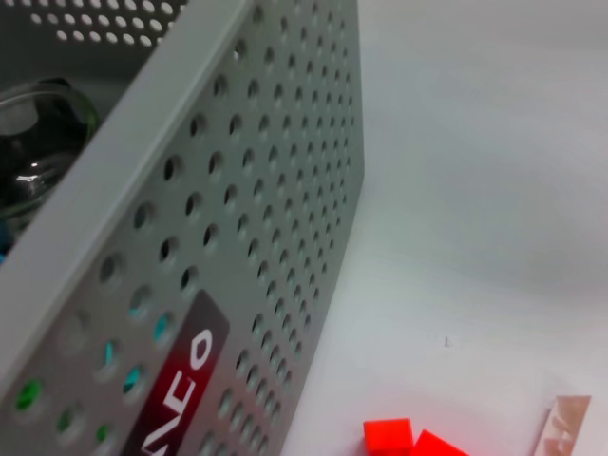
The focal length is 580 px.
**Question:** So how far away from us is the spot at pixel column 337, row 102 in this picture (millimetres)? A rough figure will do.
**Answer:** Roughly 186 mm.

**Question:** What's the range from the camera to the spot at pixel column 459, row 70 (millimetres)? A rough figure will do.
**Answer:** I'd say 300 mm.

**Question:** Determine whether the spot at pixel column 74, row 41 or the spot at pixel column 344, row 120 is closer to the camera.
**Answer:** Going with the spot at pixel column 344, row 120.

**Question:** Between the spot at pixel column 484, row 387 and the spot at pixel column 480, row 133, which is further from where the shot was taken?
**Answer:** The more distant is the spot at pixel column 480, row 133.

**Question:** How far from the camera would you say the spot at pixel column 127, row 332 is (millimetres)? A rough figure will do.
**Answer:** The depth is 96 mm.

